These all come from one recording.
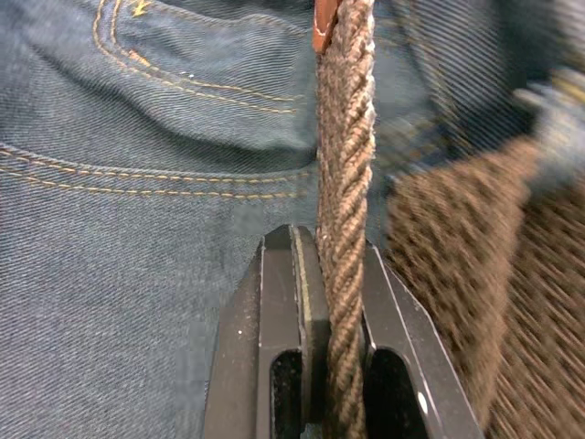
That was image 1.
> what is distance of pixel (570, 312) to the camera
85 millimeters.
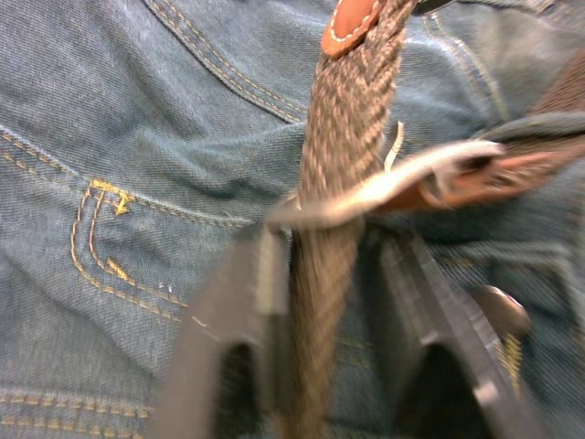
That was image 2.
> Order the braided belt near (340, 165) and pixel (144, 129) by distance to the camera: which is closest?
The braided belt near (340, 165).
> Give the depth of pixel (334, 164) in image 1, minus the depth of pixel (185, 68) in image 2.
-91 millimeters.
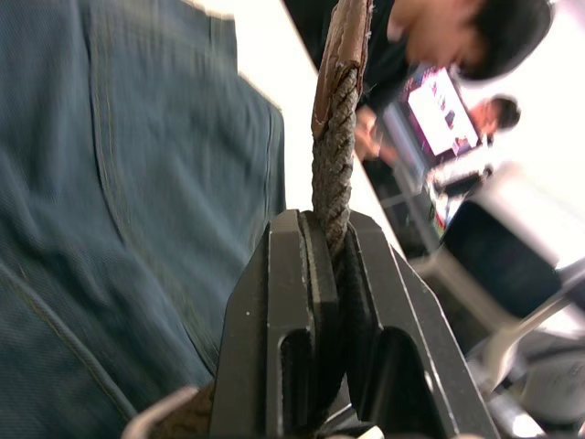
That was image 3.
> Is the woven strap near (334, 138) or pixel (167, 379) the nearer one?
The woven strap near (334, 138).
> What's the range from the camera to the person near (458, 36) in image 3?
826 millimeters.
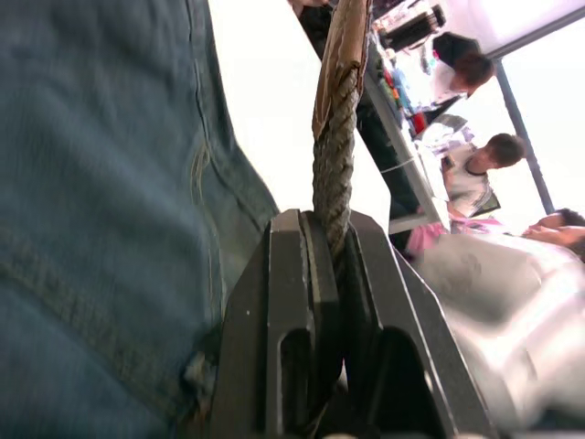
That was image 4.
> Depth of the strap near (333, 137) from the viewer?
77 millimeters.
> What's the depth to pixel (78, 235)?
145 millimeters.
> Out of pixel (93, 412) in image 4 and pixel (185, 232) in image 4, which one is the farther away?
Pixel (185, 232) in image 4.
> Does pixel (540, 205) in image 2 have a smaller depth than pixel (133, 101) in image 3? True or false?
True.
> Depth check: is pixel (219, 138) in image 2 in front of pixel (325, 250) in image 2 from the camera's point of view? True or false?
False.
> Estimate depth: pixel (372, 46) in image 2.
72 millimeters.
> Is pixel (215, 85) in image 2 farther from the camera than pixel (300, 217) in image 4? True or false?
True.
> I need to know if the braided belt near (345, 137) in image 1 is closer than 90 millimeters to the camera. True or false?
True.
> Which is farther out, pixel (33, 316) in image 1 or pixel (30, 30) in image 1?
Pixel (30, 30) in image 1.
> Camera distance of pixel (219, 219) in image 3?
231 millimeters.
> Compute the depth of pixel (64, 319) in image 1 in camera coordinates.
90 millimeters.
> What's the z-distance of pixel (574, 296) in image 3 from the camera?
121 millimeters.
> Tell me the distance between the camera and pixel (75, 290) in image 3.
147 millimeters.
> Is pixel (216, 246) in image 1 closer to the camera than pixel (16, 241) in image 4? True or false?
True.
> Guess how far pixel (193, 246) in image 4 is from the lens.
193 millimeters.
